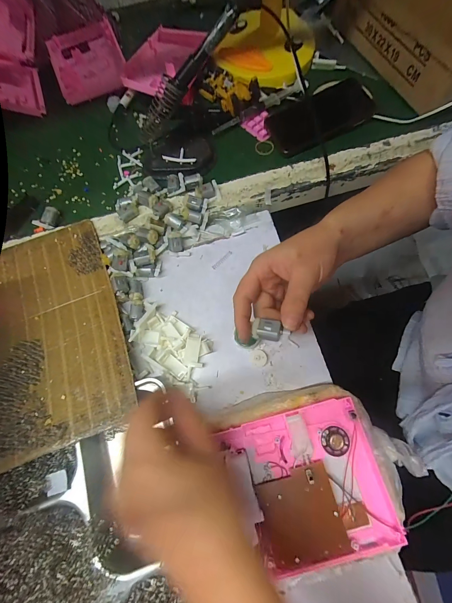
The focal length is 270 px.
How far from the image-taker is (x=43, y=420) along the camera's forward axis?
29.3 centimetres

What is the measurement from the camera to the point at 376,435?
11.04 inches

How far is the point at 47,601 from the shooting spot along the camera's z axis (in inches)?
9.37

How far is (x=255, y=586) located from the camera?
5.93 inches

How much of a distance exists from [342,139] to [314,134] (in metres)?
0.047

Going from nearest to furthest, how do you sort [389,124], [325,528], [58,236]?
[325,528] < [58,236] < [389,124]

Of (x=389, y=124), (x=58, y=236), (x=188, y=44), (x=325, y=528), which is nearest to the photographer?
(x=325, y=528)

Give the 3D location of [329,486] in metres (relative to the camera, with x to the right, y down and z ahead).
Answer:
(0.103, 0.184, 0.264)

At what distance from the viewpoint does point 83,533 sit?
0.264 m

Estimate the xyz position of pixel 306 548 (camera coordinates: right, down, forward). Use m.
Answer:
(0.075, 0.233, 0.249)

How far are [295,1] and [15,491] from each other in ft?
2.969

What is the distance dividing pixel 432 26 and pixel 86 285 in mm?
684

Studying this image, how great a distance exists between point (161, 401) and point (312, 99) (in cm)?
51.1

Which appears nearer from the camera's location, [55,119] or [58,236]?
[58,236]

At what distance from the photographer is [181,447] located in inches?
7.00

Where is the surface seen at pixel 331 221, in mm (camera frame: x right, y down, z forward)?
(107, -81, 268)

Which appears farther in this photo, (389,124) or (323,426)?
(389,124)

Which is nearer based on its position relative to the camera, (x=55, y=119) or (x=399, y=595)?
(x=399, y=595)

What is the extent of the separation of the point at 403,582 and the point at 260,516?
165mm

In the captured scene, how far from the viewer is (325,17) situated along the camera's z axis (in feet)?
1.689

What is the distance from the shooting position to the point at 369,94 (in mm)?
449

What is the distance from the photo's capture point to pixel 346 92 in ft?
1.450

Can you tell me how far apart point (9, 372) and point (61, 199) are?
275 mm
